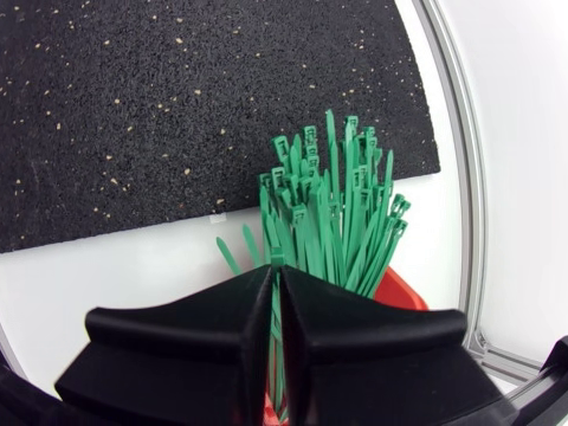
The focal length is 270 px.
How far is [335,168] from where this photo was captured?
165mm

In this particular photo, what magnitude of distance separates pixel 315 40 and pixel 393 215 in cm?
20.6

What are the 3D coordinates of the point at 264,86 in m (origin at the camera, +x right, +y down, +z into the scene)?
(-0.018, -0.119, 0.234)

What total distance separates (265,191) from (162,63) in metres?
0.16

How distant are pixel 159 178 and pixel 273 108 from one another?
0.400 ft

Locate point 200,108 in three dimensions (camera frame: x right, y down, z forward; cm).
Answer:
(-7.2, -9.0, 21.3)

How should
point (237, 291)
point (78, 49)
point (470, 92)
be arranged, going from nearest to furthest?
point (237, 291), point (78, 49), point (470, 92)

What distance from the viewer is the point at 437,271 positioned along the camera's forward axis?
1.211 feet

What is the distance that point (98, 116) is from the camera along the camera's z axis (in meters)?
0.18

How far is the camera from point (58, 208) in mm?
168

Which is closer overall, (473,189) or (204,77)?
(204,77)

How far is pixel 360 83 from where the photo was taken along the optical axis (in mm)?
277

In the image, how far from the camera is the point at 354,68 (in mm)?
274

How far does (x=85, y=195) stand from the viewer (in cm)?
17.9

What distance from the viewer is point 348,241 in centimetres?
18.8

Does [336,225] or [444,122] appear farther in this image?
[444,122]

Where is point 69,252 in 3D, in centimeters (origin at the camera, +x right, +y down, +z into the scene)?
(-18.8, 3.8, 17.9)

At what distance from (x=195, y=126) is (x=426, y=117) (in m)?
0.30

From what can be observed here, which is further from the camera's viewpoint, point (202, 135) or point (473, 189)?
point (473, 189)

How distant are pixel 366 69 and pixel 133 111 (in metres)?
0.26

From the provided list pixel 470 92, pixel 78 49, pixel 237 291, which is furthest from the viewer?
pixel 470 92

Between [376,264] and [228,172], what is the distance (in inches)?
5.73

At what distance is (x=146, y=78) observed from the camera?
191mm
